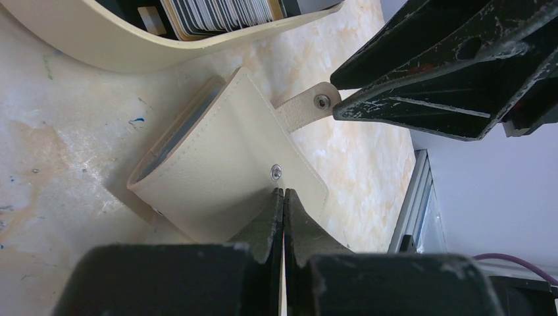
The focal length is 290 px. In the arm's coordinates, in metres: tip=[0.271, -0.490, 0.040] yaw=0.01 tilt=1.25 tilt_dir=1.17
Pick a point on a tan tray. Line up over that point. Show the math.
Tan tray: at (74, 24)
Where the gripper would land: (246, 196)
Offset right in the image: about -0.100 m
Offset up in the image: about 0.041 m
Image right, in the arm's axes = (cos(yaw), sin(yaw)) = (cos(0.01), sin(0.01)) = (1.000, 0.010)
Image up, in the arm's axes = (-sin(yaw), cos(yaw)) = (-0.010, 1.000)
Move = offset right * image right + offset up * image up = -0.100 * (1.000, 0.010) + 0.041 * (-0.010, 1.000) = (-0.100, 0.040) m
Target = tip + move = (0.271, -0.490) + (-0.100, 0.040) = (0.171, -0.450) m
Distance to move = sqrt((-0.100)^2 + 0.040^2) = 0.108 m
Lined up before moving (within 0.02 m)? 0.108 >= 0.02, so no
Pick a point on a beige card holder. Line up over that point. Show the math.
Beige card holder: at (200, 177)
Where the gripper would land: (246, 196)
Offset right in the image: about -0.049 m
Offset up in the image: about 0.004 m
Image right, in the arm's axes = (cos(yaw), sin(yaw)) = (cos(0.01), sin(0.01)) = (1.000, 0.010)
Image up, in the arm's axes = (-sin(yaw), cos(yaw)) = (-0.010, 1.000)
Move = offset right * image right + offset up * image up = -0.049 * (1.000, 0.010) + 0.004 * (-0.010, 1.000) = (-0.049, 0.004) m
Target = tip + move = (0.271, -0.490) + (-0.049, 0.004) = (0.222, -0.486) m
Distance to move = sqrt((-0.049)^2 + 0.004^2) = 0.049 m
Lined up before moving (within 0.02 m)? 0.049 >= 0.02, so no
